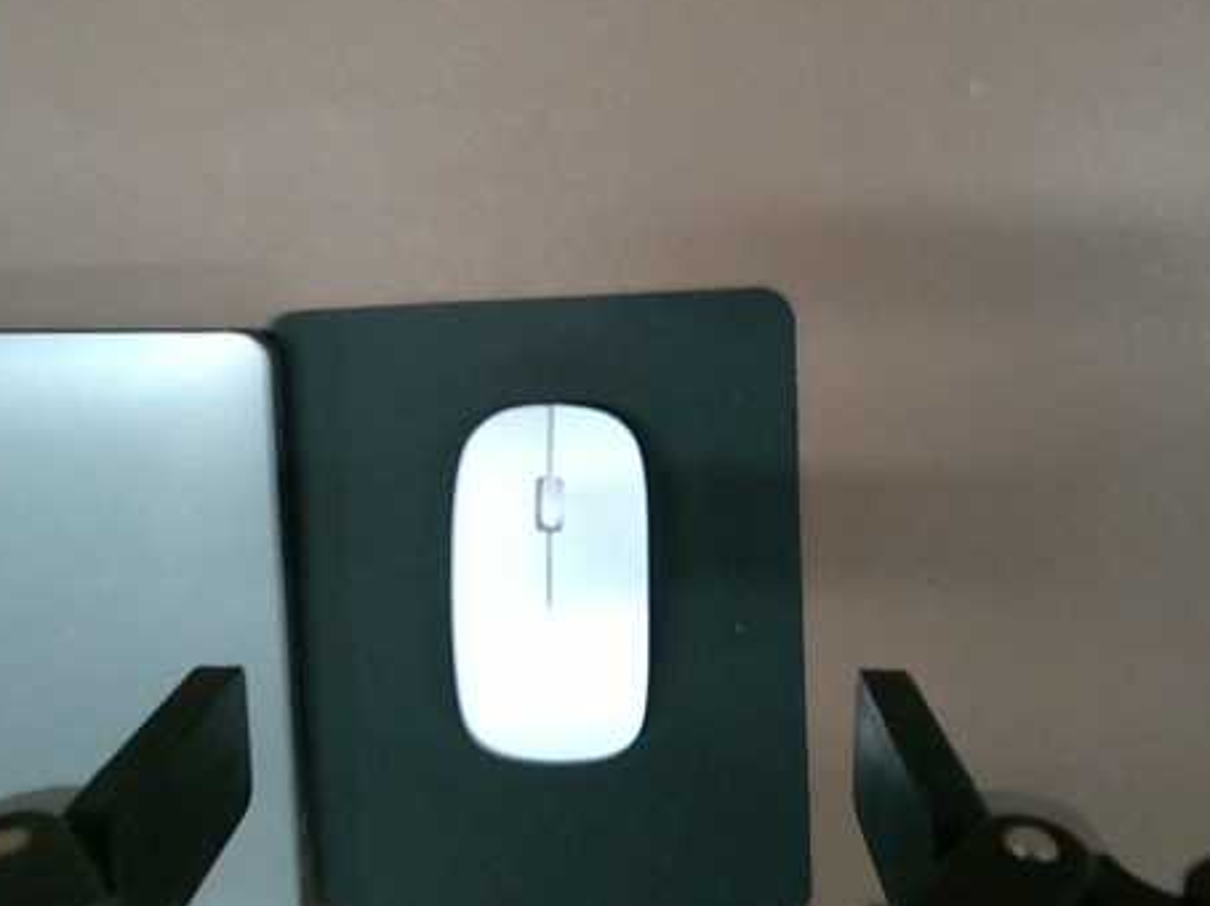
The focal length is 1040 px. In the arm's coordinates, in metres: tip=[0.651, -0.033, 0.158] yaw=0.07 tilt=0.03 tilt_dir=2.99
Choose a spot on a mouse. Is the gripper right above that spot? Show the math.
Mouse: at (547, 576)
Going straight down, the gripper lands at: (595, 506)
Error right in the picture: about -0.015 m
Error up in the picture: about -0.021 m
Picture right, in the arm's axes = (cos(yaw), sin(yaw)) = (cos(0.07), sin(0.07)) = (0.998, 0.070)
Picture up, in the arm's axes = (-sin(yaw), cos(yaw)) = (-0.070, 0.998)
Move = error right * picture right + error up * picture up = -0.015 * (0.998, 0.070) + (-0.021) * (-0.070, 0.998) = (-0.013, -0.022) m
Goal = tip + move = (0.651, -0.033) + (-0.013, -0.022) = (0.638, -0.055) m
Distance to move = sqrt((-0.013)^2 + (-0.022)^2) = 0.026 m
Lined up (within 0.02 m)? 0.026 >= 0.02, so no
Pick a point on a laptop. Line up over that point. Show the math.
Laptop: at (9, 560)
Going straight down, the gripper lands at: (595, 506)
Error right in the picture: about -0.183 m
Error up in the picture: about -0.017 m
Picture right, in the arm's axes = (cos(yaw), sin(yaw)) = (cos(0.07), sin(0.07)) = (0.998, 0.070)
Picture up, in the arm's axes = (-sin(yaw), cos(yaw)) = (-0.070, 0.998)
Move = error right * picture right + error up * picture up = -0.183 * (0.998, 0.070) + (-0.017) * (-0.070, 0.998) = (-0.181, -0.030) m
Goal = tip + move = (0.651, -0.033) + (-0.181, -0.030) = (0.470, -0.063) m
Distance to move = sqrt((-0.181)^2 + (-0.030)^2) = 0.183 m
Already lined up (within 0.02 m)? 0.183 >= 0.02, so no
